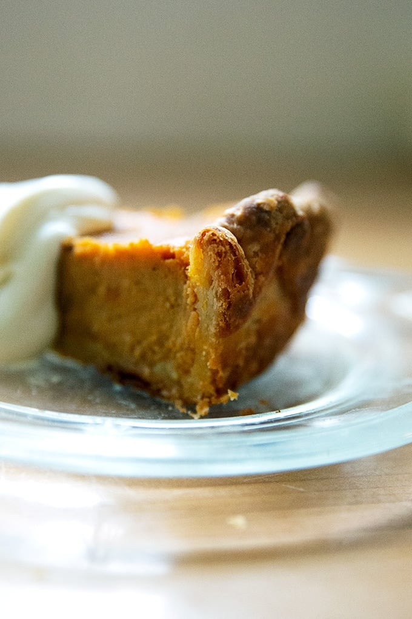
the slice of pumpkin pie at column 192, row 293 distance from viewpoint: 30 centimetres
